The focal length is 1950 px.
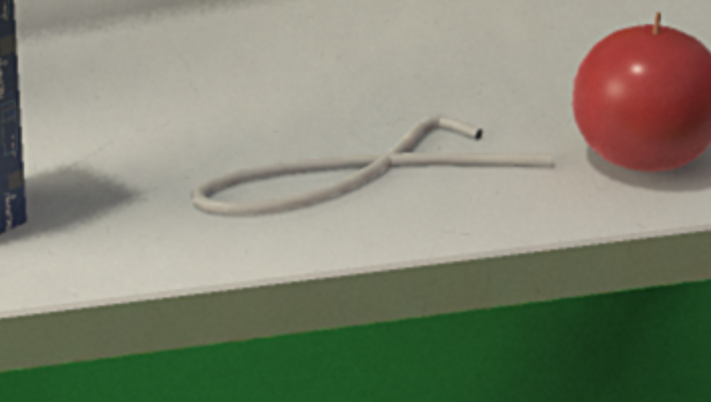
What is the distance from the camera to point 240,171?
0.92 m

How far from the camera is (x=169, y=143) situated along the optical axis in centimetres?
95.5

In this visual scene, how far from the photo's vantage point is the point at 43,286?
0.83m

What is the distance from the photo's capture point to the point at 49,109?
3.233 ft

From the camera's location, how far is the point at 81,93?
1.00 meters

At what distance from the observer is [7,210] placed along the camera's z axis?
86.7cm

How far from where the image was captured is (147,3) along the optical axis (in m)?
1.11

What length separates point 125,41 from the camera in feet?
3.49

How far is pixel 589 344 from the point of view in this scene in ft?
8.19
